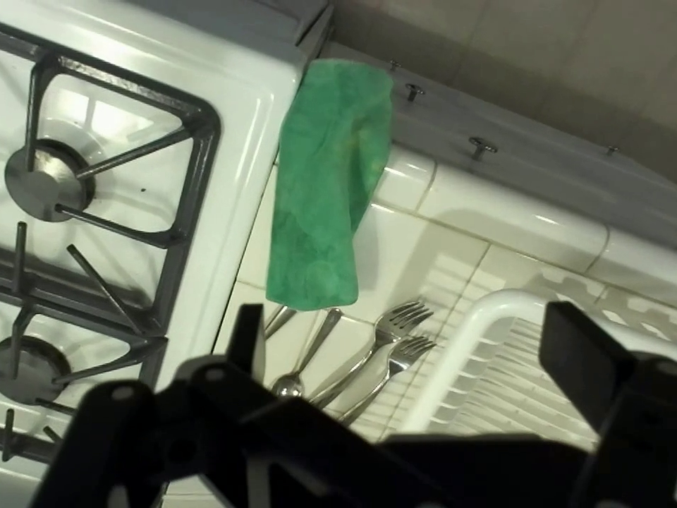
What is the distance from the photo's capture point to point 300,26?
0.480m

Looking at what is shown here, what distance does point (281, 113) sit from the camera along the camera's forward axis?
1.297ft

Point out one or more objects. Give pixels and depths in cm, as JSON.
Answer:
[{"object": "stove", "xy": [235, 142], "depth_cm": 40.8}]

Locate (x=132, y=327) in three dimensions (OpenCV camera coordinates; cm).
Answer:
(-19.0, 6.7, 46.5)

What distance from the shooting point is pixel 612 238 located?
0.436 meters

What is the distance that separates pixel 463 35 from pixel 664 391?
122.3 centimetres

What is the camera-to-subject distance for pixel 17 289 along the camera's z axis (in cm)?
44.8

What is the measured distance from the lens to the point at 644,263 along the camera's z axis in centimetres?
44.2

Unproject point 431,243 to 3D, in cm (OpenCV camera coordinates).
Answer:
(7.7, -0.8, 43.9)

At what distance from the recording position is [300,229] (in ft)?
1.359

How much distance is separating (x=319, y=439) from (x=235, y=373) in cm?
3.4

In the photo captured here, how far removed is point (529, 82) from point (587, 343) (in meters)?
1.236

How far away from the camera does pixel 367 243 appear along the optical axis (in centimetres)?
44.0

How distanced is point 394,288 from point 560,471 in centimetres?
37.1

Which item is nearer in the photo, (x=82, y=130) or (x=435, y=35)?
(x=82, y=130)

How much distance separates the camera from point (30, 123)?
1.235 feet

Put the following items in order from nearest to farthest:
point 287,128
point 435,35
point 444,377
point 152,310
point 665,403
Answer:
point 665,403 < point 444,377 < point 287,128 < point 152,310 < point 435,35

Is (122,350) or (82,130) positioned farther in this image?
(122,350)
